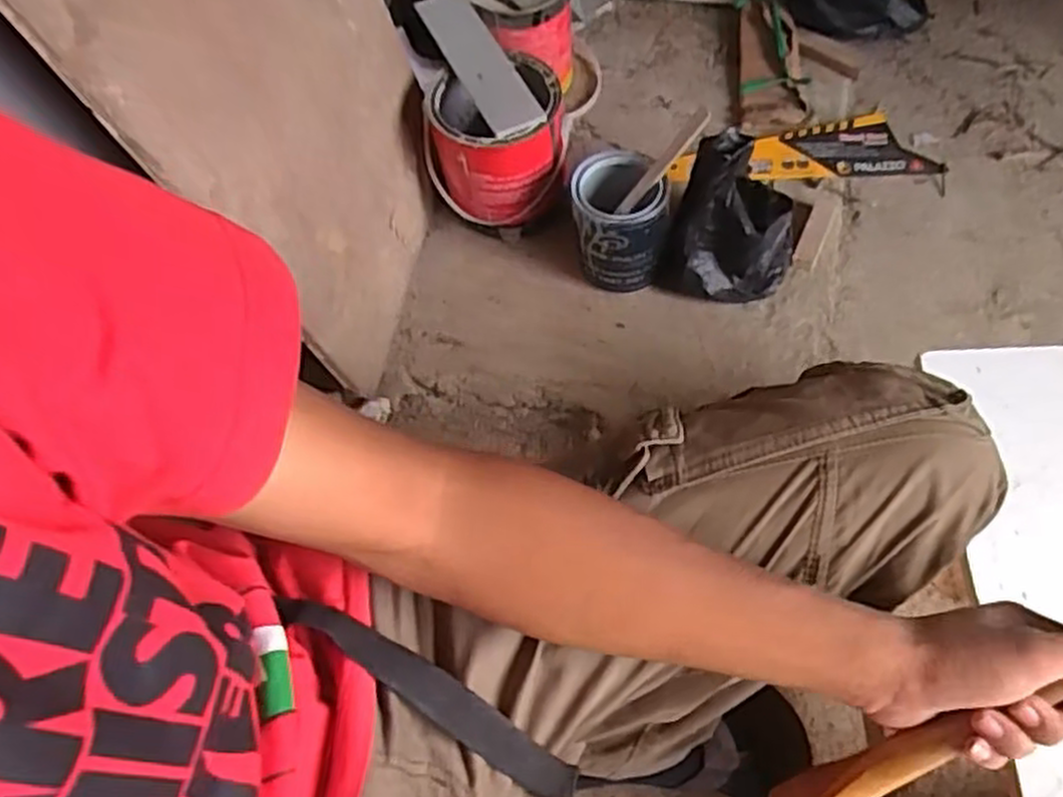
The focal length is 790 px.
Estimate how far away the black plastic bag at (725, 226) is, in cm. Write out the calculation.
Edge pixels: (732, 127), (732, 304)
Physical size ≈ 20.6 cm
Size in the image = 304 − 127 = 177 px
Depth = focal length × physical size ÷ size in the image = 790 × 20.6 ÷ 177 = 91.9 cm
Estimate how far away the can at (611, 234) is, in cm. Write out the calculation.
Edge pixels: (619, 147), (619, 293)
Physical size ≈ 16.9 cm
Size in the image = 293 − 147 = 146 px
Depth = focal length × physical size ÷ size in the image = 790 × 16.9 ÷ 146 = 91.4 cm
